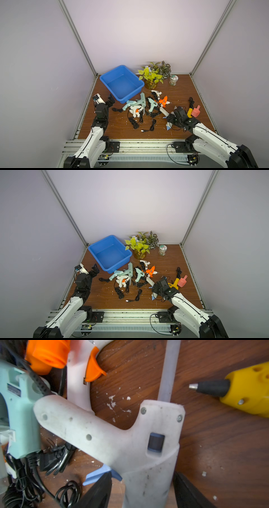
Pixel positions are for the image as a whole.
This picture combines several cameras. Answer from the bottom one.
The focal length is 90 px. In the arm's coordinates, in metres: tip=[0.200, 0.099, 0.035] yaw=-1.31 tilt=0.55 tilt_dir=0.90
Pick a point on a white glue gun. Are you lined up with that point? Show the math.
White glue gun: pixel (131, 444)
Spot straight below the gripper: (144, 478)
Error right in the image ≈ -0.007 m
Error up in the image ≈ 0.035 m
Image right, in the arm's axes = (cos(yaw), sin(yaw)) = (cos(-1.31), sin(-1.31)) = (0.258, -0.966)
Image up, in the arm's axes = (-sin(yaw), cos(yaw)) = (0.966, 0.258)
Move = error right × image right + error up × image up = -0.007 × (0.258, -0.966) + 0.035 × (0.966, 0.258) = (0.032, 0.016) m
Target = tip + move = (0.200, 0.099) + (0.032, 0.016) = (0.232, 0.115) m
Length of the move = √(0.032² + 0.016²) = 0.036 m
Lined up (within 0.02 m)? 0.036 ≥ 0.02, so no
